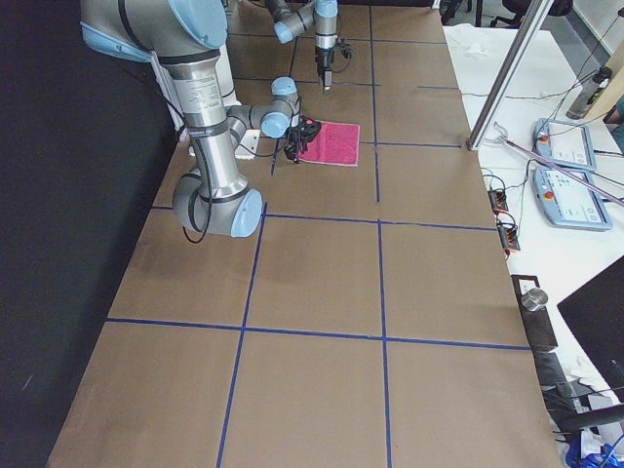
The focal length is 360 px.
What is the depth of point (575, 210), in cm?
135.5
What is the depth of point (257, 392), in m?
0.93
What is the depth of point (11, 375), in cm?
82.4
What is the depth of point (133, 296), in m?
1.08
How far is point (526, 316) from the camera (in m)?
1.07
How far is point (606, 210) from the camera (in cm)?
137.4
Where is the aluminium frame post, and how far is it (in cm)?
(504, 84), 119.1 cm
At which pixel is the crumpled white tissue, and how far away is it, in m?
(479, 52), 2.032 m
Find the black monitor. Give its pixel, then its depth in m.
(596, 309), 0.878 m
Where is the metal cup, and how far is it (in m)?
(533, 299), 1.086 m
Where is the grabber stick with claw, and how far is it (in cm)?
(505, 139), 162.8 cm
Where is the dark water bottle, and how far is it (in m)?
(602, 76), 1.565 m
